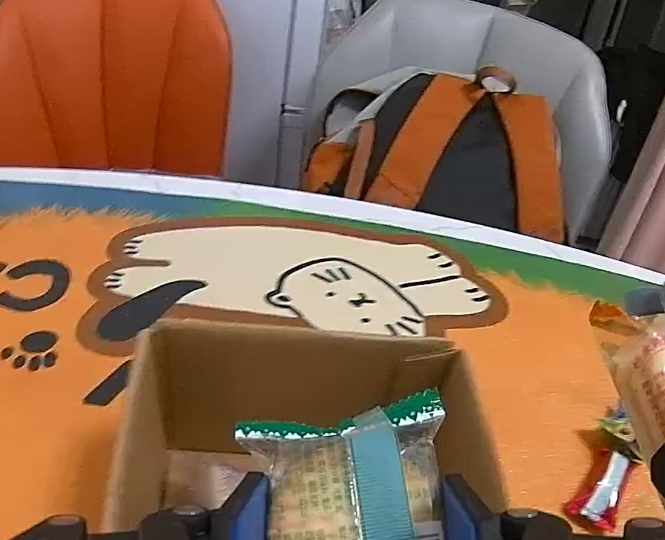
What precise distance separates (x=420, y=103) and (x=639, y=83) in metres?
1.202

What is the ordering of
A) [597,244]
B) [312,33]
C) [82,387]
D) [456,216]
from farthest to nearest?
[597,244]
[312,33]
[456,216]
[82,387]

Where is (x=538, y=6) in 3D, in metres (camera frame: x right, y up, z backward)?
(1.142, 1.552, -2.882)

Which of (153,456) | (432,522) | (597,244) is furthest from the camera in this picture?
(597,244)

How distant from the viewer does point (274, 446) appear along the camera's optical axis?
152 millimetres

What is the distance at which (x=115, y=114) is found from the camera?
3.232 ft

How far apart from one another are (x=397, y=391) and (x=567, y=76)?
2.347 feet

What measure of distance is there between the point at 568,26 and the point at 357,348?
3.356 m

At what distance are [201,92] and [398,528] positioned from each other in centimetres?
95.6

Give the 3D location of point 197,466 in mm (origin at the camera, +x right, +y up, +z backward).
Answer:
(-78, -109, -303)

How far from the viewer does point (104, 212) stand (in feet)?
1.678

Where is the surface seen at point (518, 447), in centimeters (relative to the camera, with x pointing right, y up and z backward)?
(12.4, -11.6, -35.3)

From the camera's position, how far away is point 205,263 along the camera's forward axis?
1.532 feet

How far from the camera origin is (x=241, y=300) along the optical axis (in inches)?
17.14

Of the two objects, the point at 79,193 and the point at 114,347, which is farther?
the point at 79,193

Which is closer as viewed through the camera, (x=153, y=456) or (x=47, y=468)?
(x=153, y=456)

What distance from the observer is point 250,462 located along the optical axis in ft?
1.021

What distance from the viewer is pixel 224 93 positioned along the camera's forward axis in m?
0.968

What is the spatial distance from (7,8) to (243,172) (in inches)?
23.79

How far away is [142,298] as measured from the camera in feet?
1.386

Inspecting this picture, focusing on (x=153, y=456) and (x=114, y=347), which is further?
(x=114, y=347)

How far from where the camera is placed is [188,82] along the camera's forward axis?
3.153 feet

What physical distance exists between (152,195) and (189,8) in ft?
1.823
